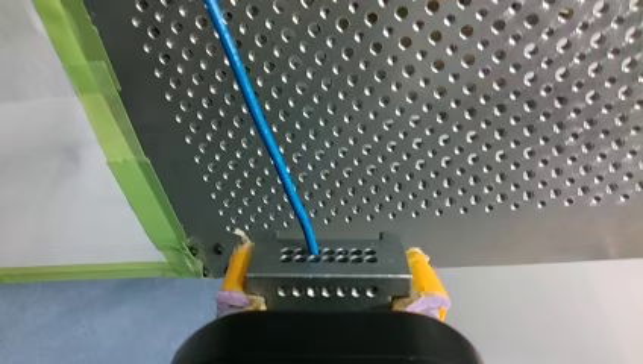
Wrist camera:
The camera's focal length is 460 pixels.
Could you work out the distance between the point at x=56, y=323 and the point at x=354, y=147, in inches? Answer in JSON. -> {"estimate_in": 20.6}
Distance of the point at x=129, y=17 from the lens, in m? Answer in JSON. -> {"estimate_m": 0.336}
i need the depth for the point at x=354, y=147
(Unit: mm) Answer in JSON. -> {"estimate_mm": 369}
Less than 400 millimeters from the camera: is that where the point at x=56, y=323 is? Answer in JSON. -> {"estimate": false}
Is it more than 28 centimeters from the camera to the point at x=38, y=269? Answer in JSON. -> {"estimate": true}
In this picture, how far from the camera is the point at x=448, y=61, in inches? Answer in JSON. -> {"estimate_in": 12.5}
